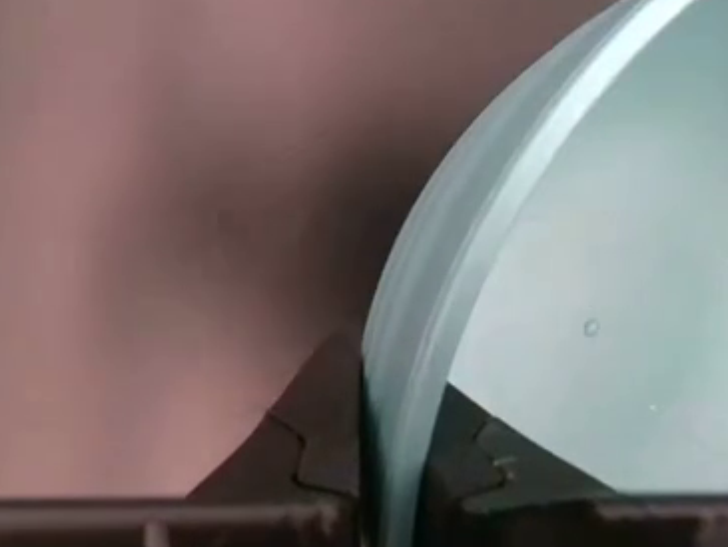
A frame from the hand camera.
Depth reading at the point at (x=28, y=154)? Maybe 17.7 centimeters.
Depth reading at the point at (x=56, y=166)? Maybe 17.9 centimeters.
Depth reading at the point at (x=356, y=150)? Maybe 19.8 centimeters.
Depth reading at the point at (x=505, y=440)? Maybe 7.1 centimeters.
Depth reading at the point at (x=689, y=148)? Maybe 13.3 centimeters.
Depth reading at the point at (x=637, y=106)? Maybe 12.4 centimeters.
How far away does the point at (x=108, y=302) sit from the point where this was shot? I'd estimate 18.6 centimeters.
